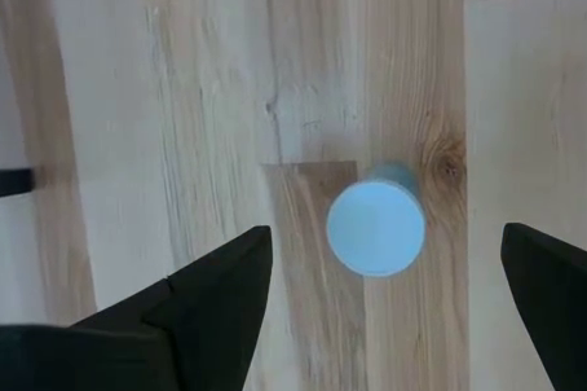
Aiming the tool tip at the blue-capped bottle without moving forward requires 0.2 cm left and 0.3 cm up.
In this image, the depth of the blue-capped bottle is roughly 11.1 cm.
